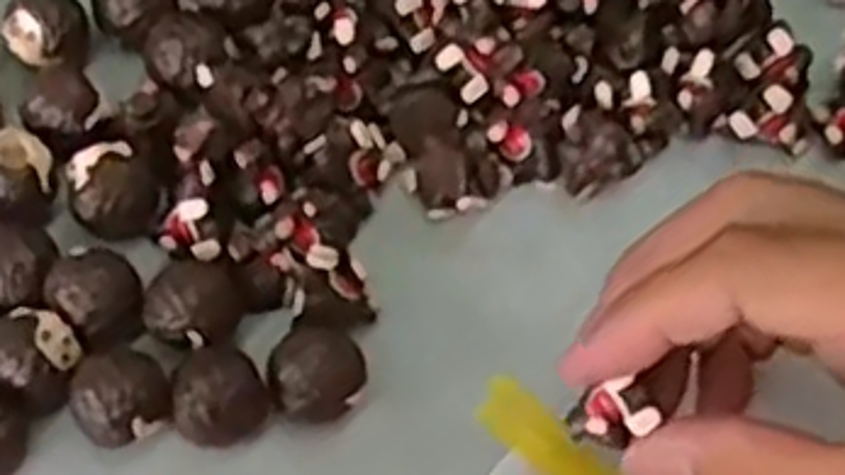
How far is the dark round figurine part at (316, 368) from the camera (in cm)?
35.9
